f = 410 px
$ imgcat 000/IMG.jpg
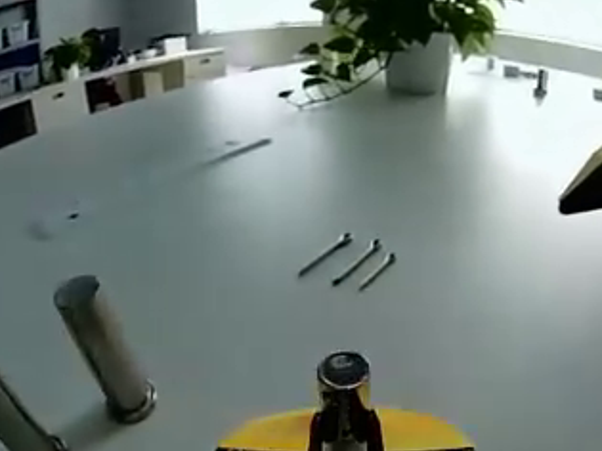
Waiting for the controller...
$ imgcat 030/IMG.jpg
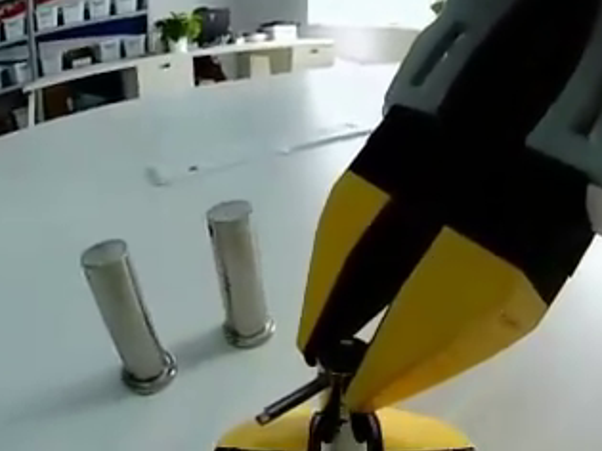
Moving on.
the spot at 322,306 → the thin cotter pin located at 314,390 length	0.022 m
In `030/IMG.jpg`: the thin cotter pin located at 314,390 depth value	0.098 m
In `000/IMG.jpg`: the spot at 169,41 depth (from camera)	3.524 m
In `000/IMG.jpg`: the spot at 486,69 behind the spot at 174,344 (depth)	1.010 m
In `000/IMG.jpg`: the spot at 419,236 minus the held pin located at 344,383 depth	0.181 m
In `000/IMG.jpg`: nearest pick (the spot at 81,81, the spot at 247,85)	the spot at 247,85
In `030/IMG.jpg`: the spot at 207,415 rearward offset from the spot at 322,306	0.052 m
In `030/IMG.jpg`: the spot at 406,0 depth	3.043 m
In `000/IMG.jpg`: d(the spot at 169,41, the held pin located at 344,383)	4.104 m
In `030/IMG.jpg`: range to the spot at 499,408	0.142 m
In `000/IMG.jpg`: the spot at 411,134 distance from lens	0.505 m
